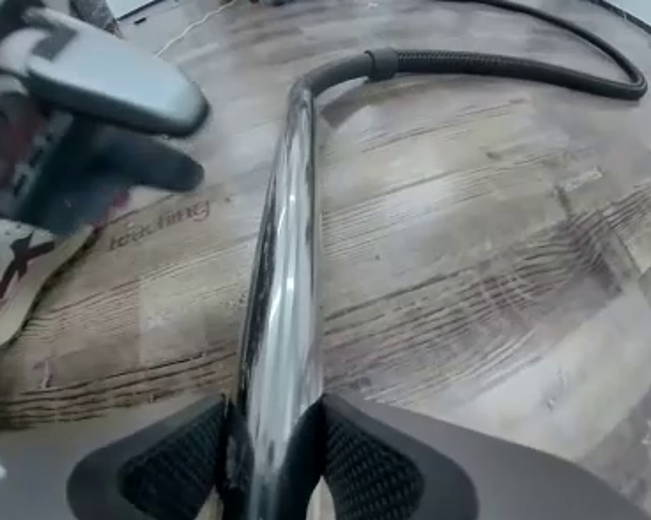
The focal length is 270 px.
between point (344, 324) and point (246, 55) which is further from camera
point (246, 55)
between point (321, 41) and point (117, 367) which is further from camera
point (321, 41)
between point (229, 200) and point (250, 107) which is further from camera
point (250, 107)
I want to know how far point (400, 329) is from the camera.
~18.3 cm
